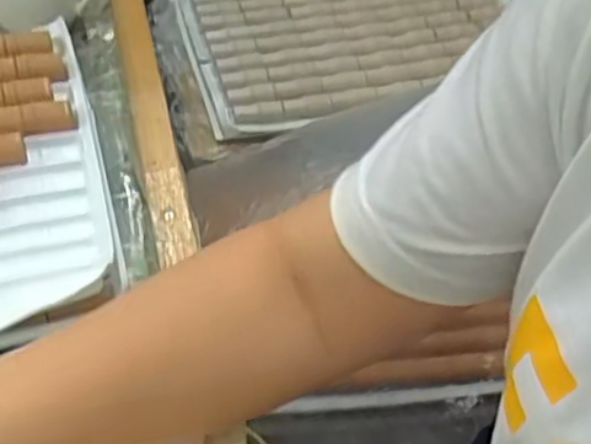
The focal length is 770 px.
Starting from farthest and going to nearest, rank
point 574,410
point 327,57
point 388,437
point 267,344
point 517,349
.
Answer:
1. point 327,57
2. point 388,437
3. point 267,344
4. point 517,349
5. point 574,410

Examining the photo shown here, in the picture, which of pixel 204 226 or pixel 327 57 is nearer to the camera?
pixel 204 226

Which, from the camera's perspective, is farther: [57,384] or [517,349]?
[57,384]

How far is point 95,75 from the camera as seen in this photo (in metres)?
0.689

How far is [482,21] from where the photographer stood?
3.423 ft

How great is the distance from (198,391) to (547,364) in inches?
6.71

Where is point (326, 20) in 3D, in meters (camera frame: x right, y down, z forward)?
(0.041, -0.266, 1.041)

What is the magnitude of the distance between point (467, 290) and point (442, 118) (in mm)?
82

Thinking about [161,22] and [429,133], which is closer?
[429,133]

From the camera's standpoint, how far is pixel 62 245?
1.590ft

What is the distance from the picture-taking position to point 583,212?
24.8 centimetres

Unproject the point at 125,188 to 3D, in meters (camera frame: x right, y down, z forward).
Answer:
(-0.125, -0.024, 0.580)

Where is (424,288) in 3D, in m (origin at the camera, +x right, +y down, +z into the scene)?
(0.058, 0.030, 0.342)

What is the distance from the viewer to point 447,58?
98.2 cm

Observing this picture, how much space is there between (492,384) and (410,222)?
0.487 meters

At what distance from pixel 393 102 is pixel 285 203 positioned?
24.2 cm

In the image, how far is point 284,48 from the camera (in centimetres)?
99.3

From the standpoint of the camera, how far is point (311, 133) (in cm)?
84.3

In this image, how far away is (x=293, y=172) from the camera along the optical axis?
76.2 centimetres

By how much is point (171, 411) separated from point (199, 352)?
3.1 cm

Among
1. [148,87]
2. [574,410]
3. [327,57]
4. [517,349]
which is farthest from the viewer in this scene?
[327,57]

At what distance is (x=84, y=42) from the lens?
28.21 inches

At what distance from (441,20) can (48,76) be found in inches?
23.28
